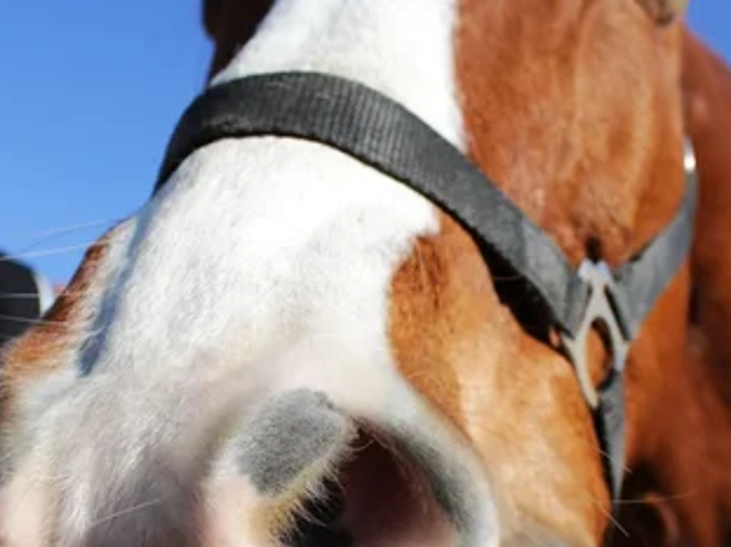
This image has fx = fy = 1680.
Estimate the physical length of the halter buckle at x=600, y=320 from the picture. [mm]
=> I make the halter buckle at x=600, y=320 about 61 mm.
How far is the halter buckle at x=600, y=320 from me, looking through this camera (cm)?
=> It's roughly 69 cm from the lens.
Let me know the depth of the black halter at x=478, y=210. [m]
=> I'd say 0.59 m.
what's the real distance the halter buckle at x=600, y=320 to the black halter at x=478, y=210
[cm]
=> ~12 cm
